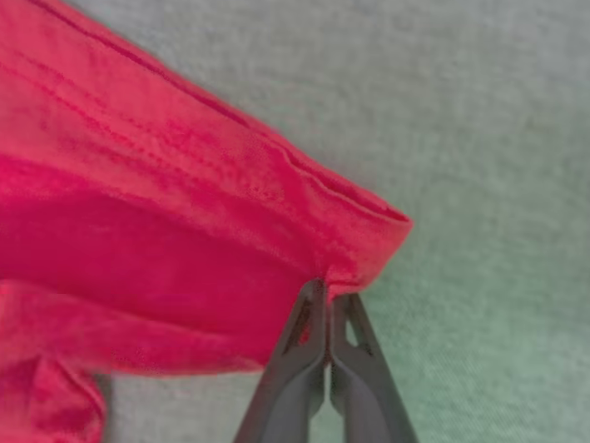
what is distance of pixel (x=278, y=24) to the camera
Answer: Estimated at 0.116m.
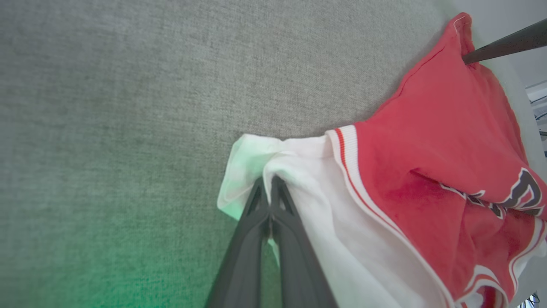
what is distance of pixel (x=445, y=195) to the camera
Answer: Estimated at 0.130m.
